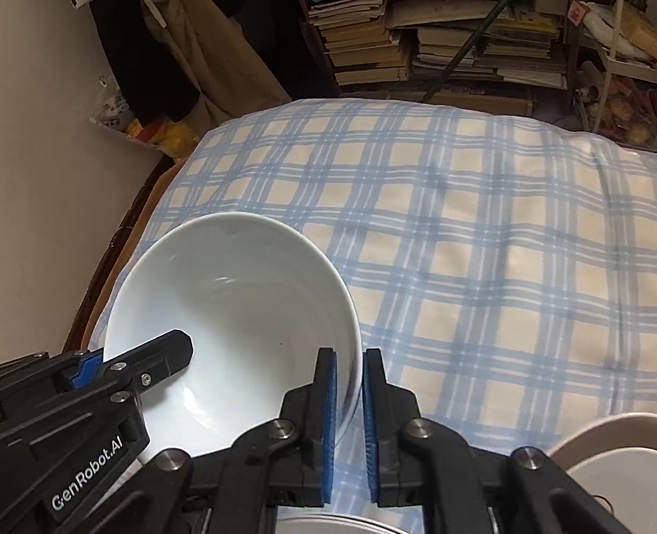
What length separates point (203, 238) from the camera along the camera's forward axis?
0.509 feet

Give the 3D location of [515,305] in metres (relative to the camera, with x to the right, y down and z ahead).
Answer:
(0.126, 0.026, 0.217)

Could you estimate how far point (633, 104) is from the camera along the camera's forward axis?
59.7cm

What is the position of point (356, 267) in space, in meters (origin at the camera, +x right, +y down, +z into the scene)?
(0.022, 0.000, 0.278)

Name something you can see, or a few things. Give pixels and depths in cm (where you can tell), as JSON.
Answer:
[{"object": "white cart", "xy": [638, 29]}, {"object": "bowl", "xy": [233, 324], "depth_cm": 16.9}]

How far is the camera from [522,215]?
0.25 m

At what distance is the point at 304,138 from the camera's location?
377 millimetres

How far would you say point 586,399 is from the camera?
0.18 metres

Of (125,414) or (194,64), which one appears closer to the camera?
(125,414)

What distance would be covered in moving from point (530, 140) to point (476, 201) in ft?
0.32

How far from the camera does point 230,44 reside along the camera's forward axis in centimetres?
77.5

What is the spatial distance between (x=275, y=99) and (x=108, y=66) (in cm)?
55.9

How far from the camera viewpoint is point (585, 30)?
18.47 inches

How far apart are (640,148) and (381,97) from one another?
715 mm

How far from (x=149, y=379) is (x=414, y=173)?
262 mm

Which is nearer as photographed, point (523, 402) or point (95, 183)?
point (523, 402)

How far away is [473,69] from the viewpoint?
2.554 feet

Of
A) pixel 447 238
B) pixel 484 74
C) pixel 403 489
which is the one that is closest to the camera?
pixel 403 489
